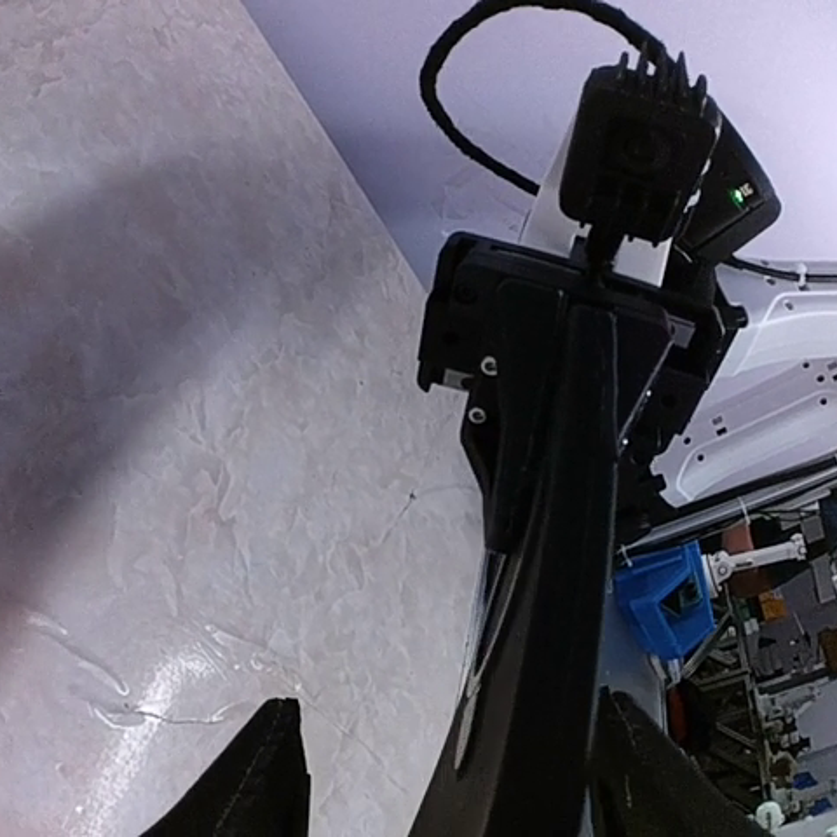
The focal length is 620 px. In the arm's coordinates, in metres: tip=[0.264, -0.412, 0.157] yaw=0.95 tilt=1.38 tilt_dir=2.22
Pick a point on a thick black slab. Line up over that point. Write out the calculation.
Thick black slab: pixel (550, 578)
Where the gripper would land: (58, 755)
Error right in the picture ~ -0.006 m, after correcting for the viewing angle (in raw pixels, the point is right of the landing spot)
Error up in the picture ~ 0.018 m
Picture right, in the arm's axes = (cos(yaw), sin(yaw)) = (cos(0.95), sin(0.95)) = (0.582, 0.813)
Picture up, in the arm's axes = (-sin(yaw), cos(yaw)) = (-0.813, 0.582)
Move = error right * picture right + error up * picture up = -0.006 * (0.582, 0.813) + 0.018 * (-0.813, 0.582) = (-0.018, 0.006) m
Goal = tip + move = (0.264, -0.412) + (-0.018, 0.006) = (0.246, -0.406) m
Length of the move = sqrt((-0.018)**2 + 0.006**2) = 0.019 m
Lined up to begin with (within 0.02 m)? 0.019 < 0.02, so yes
